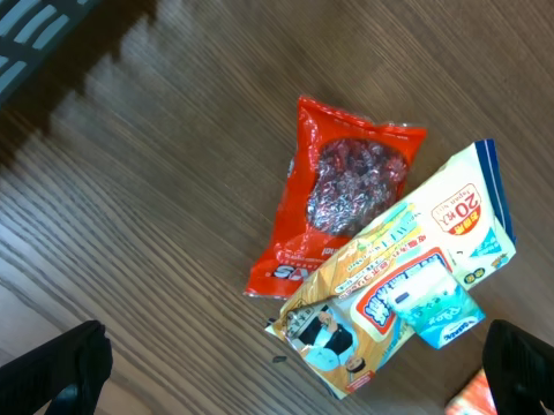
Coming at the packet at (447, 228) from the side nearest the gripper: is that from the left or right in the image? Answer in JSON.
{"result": "left"}
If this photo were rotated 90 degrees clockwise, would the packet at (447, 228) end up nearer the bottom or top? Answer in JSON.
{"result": "bottom"}
